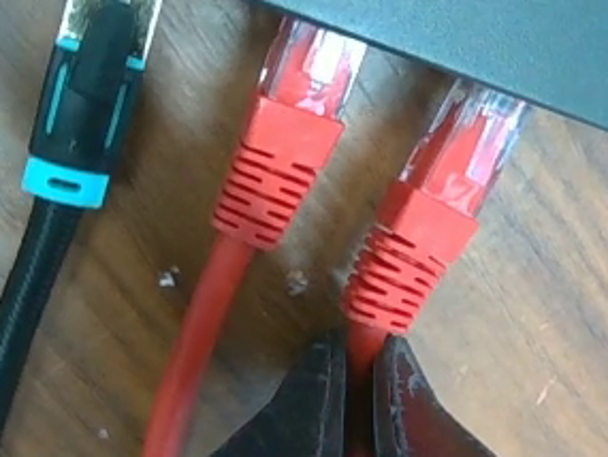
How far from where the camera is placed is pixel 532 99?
108 mm

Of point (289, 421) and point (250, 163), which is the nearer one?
point (289, 421)

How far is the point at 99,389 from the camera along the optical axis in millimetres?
144

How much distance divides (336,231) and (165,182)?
0.03m

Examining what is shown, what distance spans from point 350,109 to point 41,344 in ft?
0.21

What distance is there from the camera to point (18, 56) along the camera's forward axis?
12.5cm

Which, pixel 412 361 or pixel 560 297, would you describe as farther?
pixel 560 297

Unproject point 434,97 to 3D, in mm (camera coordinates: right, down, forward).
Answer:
(22, -22, 141)

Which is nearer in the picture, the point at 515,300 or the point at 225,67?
the point at 225,67

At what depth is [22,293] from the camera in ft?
0.42

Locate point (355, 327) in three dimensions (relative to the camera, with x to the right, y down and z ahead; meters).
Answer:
(0.008, 0.016, 0.134)

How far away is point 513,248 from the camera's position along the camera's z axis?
15.4cm

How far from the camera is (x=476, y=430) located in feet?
0.54

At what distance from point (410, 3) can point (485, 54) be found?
0.01 metres

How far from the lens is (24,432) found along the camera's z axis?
0.472 feet

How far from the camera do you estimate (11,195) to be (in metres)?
0.13
